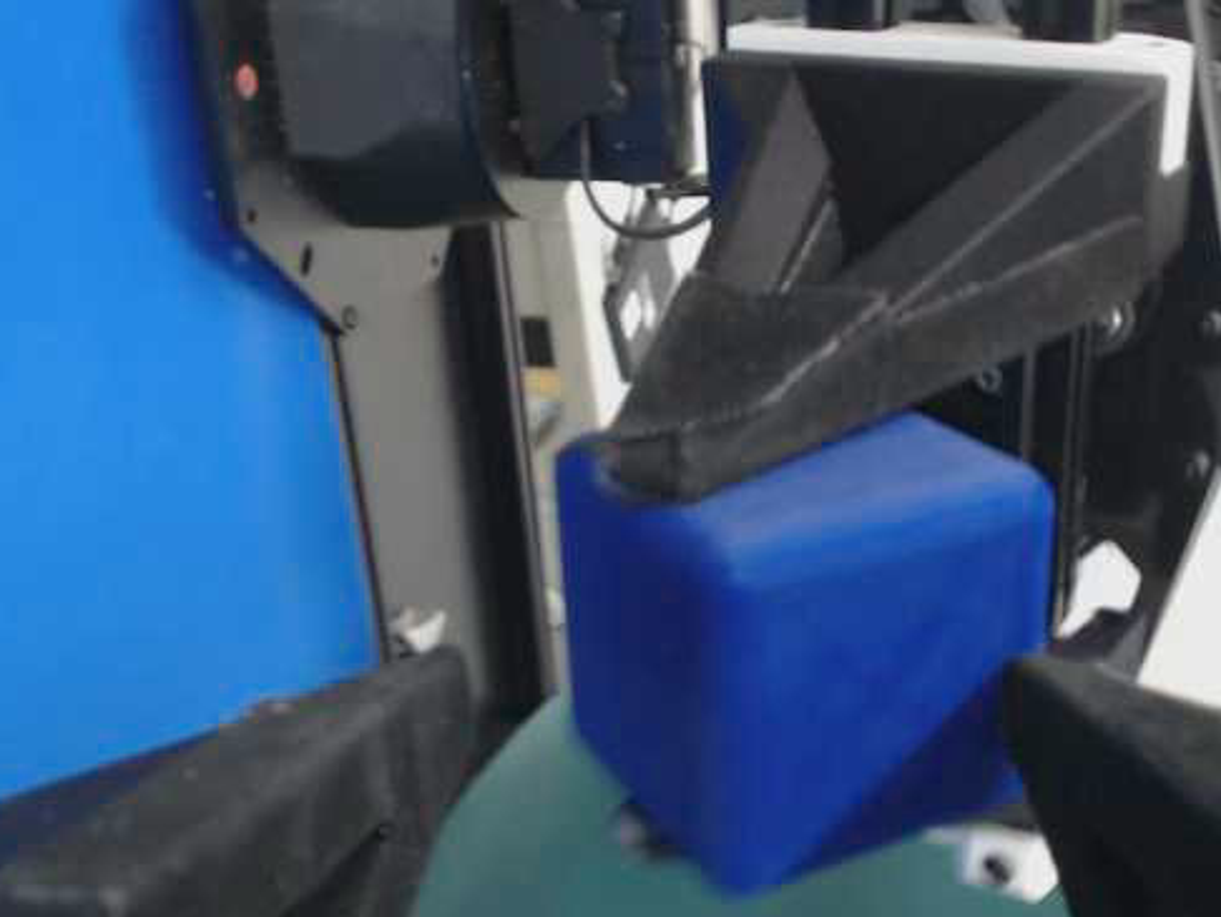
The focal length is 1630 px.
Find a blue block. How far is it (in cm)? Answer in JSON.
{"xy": [795, 639], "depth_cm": 16.8}
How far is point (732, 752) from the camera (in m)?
0.158
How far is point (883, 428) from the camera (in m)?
0.182
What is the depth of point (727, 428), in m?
0.162
